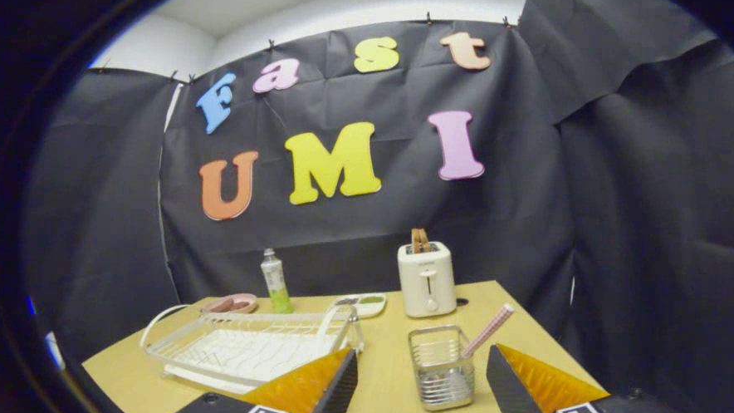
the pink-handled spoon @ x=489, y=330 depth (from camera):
21.7 cm.
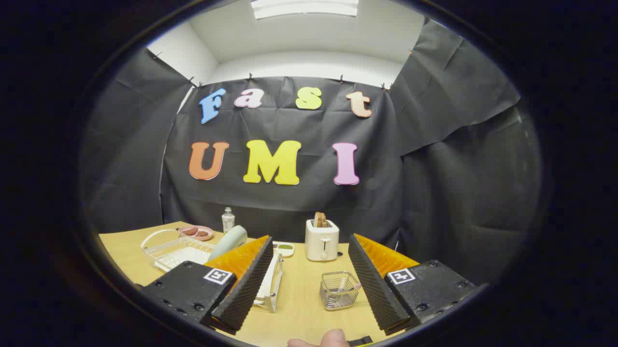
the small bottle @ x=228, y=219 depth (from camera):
58.9 cm.
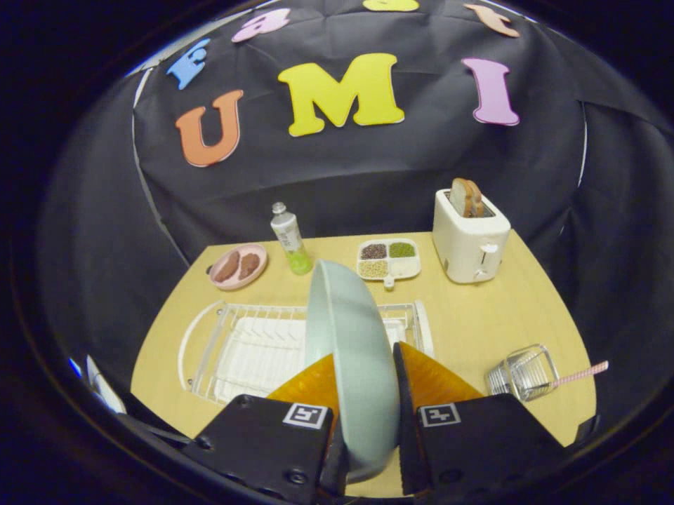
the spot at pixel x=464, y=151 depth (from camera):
50.8 cm.
